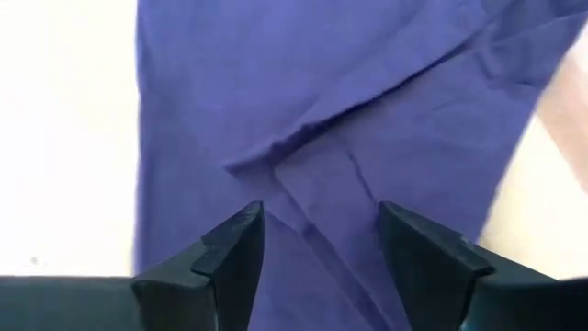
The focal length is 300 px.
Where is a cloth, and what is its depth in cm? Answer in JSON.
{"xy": [337, 105], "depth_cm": 13.7}
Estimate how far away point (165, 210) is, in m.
0.141
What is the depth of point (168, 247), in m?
0.137
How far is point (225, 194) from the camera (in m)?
0.139
